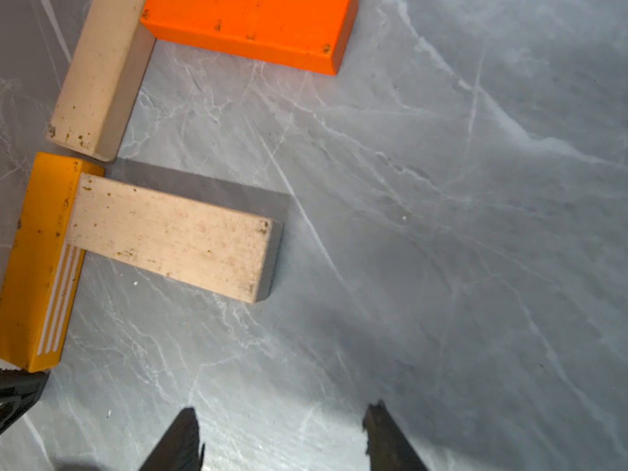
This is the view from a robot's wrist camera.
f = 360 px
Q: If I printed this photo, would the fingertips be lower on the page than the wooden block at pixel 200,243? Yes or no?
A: yes
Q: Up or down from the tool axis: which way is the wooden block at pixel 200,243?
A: up
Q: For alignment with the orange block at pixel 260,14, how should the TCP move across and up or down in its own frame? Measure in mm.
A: left: 10mm, up: 92mm
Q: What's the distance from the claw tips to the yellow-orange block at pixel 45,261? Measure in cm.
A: around 12.5cm
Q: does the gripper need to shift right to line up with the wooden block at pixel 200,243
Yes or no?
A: no
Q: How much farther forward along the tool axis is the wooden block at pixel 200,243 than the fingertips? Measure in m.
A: around 0.056m
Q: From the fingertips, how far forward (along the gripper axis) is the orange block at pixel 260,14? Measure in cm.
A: around 9.7cm
